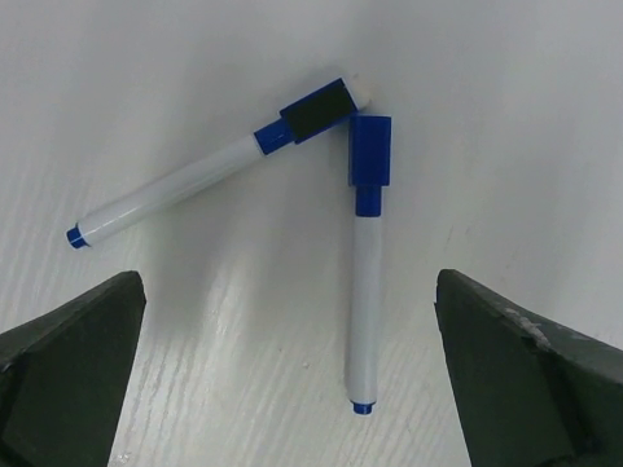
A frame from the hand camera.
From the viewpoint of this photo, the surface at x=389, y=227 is 18.0 centimetres away.
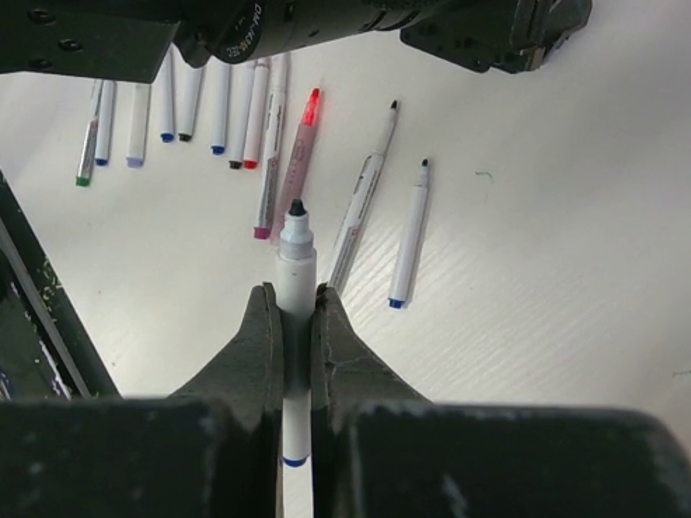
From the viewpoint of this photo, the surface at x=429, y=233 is 31.8 centimetres away.
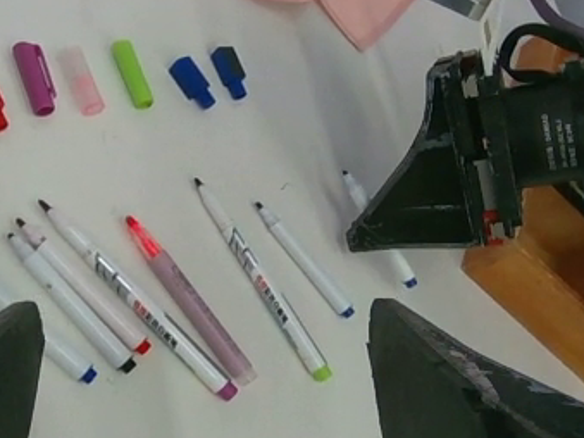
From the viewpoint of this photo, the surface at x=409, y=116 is 55.2 centimetres away.
